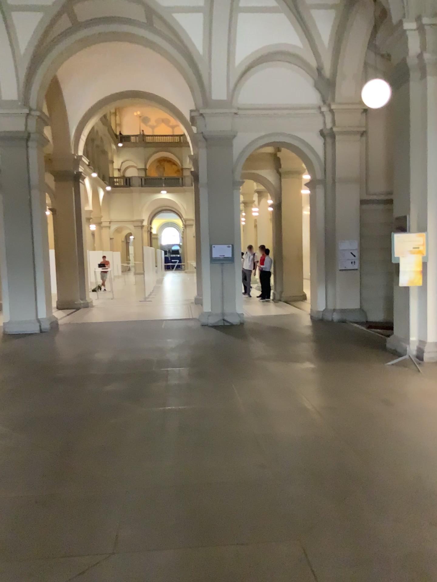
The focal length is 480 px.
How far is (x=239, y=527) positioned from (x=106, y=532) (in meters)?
0.77

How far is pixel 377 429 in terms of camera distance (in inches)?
166

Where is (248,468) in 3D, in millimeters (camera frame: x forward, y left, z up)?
(3568, -226, -1361)

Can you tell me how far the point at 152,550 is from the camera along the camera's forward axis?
103 inches

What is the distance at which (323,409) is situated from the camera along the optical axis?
4809 millimetres

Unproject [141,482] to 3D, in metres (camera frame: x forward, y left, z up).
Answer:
(3.39, 0.54, -1.39)

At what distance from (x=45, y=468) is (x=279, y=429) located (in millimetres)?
1980

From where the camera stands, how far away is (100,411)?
488 centimetres

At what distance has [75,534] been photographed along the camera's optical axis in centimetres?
278

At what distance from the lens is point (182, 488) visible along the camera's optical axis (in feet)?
10.8

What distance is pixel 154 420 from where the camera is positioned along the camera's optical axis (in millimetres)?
4625

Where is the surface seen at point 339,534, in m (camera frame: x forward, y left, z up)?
(2.71, -0.68, -1.41)

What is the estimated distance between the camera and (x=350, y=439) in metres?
4.05

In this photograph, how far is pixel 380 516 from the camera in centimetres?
288
